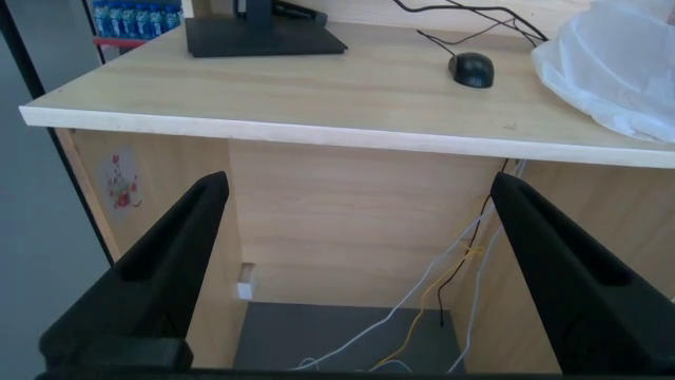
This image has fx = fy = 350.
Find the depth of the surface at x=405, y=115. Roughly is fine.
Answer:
0.36 metres
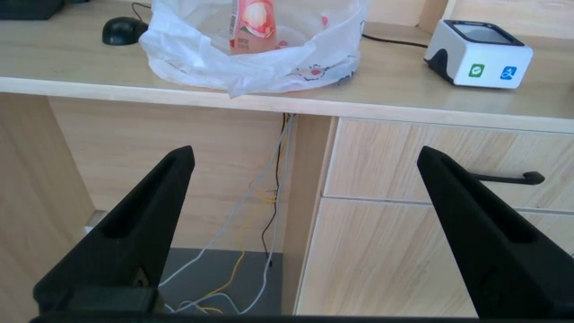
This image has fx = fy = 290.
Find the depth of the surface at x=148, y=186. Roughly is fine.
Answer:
0.10 metres
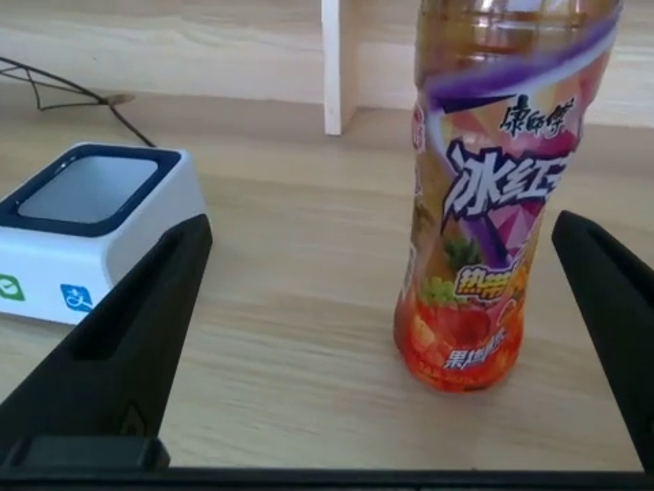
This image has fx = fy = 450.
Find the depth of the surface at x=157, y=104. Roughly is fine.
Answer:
0.60 metres
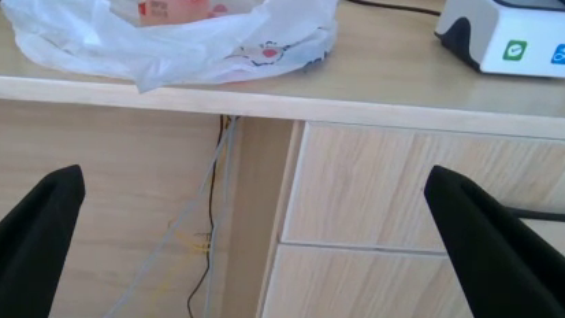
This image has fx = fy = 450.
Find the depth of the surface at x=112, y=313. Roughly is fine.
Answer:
1.11 metres
